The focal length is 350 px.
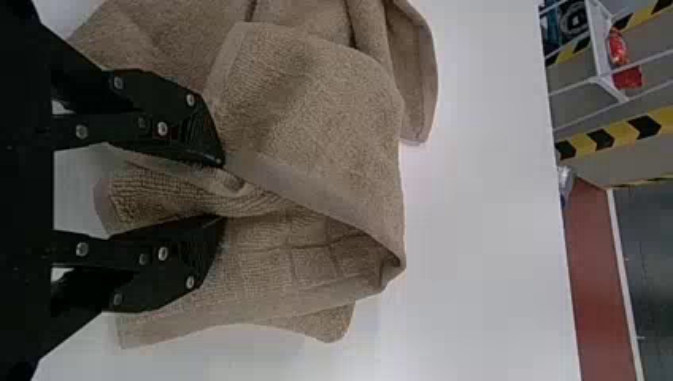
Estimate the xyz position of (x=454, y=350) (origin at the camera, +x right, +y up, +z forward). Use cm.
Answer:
(9.9, -14.1, 29.9)

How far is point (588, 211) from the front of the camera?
2311 mm

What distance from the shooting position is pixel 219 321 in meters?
0.194

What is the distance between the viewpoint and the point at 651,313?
98.33 inches

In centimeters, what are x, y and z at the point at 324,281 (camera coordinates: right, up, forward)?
(-1.1, -5.8, 21.5)

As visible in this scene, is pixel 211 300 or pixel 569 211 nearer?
pixel 211 300

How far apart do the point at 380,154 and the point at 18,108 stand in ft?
0.565

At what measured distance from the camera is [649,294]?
256.6 centimetres

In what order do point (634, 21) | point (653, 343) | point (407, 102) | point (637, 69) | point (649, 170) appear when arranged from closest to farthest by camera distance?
point (407, 102), point (637, 69), point (634, 21), point (649, 170), point (653, 343)

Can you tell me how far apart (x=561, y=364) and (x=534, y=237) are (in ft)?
0.459

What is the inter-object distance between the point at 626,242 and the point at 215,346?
127.75 inches

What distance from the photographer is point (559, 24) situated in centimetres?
229.9

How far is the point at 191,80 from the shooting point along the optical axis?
0.697 ft

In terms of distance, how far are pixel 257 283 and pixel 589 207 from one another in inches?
109.16

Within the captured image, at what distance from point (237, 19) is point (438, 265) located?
258mm

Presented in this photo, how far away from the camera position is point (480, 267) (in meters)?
0.342

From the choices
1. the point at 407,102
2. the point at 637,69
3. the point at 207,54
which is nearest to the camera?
the point at 207,54

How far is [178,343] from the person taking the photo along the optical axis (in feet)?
0.632

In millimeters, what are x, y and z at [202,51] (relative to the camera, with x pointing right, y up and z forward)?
(-90, 89, 221)

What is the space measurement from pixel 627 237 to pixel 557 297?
2.921 m

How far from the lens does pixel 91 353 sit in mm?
171

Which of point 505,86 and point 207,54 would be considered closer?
point 207,54

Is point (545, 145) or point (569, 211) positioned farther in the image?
point (569, 211)
